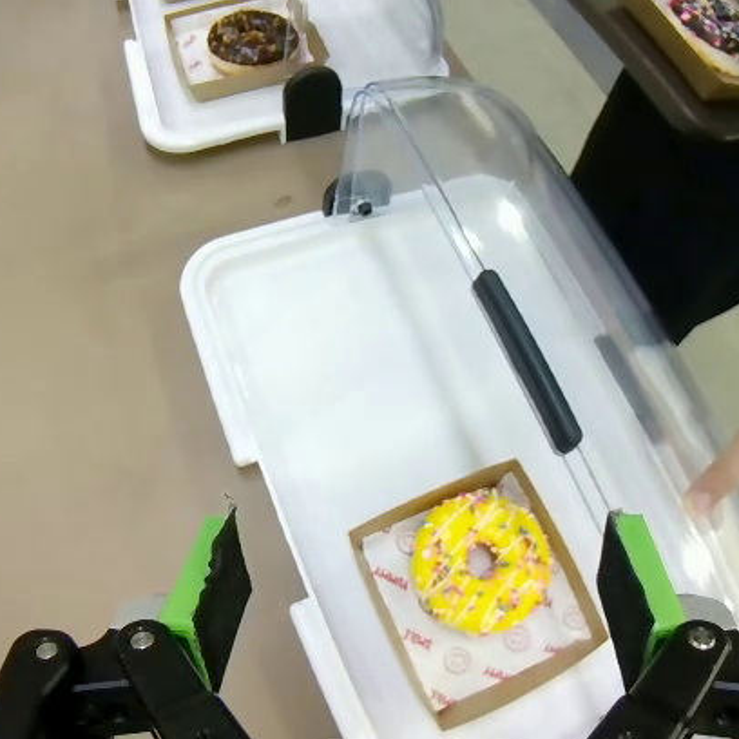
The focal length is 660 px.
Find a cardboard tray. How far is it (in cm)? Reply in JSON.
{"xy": [229, 84], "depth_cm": 57.7}
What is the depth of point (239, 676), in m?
0.386
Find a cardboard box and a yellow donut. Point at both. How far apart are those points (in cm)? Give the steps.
Cardboard box: at (506, 691), depth ~ 38.5 cm
Yellow donut: at (489, 604), depth ~ 39.5 cm
Gap across the image ~ 6.2 cm
Depth gap = 39.5 - 38.5 = 1.0 cm
Total distance = sqrt(gap across the image**2 + depth gap**2) = sqrt(6.2**2 + 1.0**2) = 6.3 cm
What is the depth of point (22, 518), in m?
0.405
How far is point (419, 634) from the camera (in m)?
0.409
